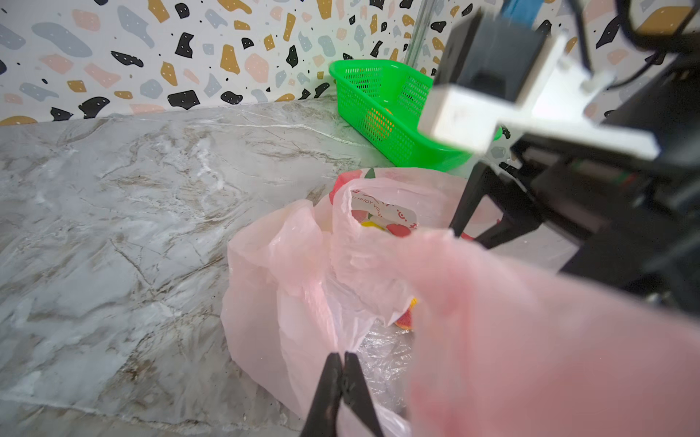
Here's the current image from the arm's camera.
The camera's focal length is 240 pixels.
What's the distance to point 197,170 from the camera position?
A: 84.3 cm B: 40.1 cm
B: 40.1 cm
Is point 135,282 at a shallower depth than point 98,20?
A: Yes B: No
A: Yes
How much distance separates the camera from point 477,44?
A: 13.0 cm B: 8.8 cm C: 6.0 cm D: 19.0 cm
B: 8.8 cm
Next, the distance between point 477,44 and point 98,20.
A: 99.3 cm B: 59.1 cm
B: 59.1 cm
Please tell me the depth of point 187,58 as seen from the camera.
A: 48.7 cm B: 26.9 cm
A: 48.7 cm
What's the depth to point 164,334?
A: 7.9 cm B: 25.2 cm C: 11.6 cm D: 17.1 cm
B: 25.2 cm
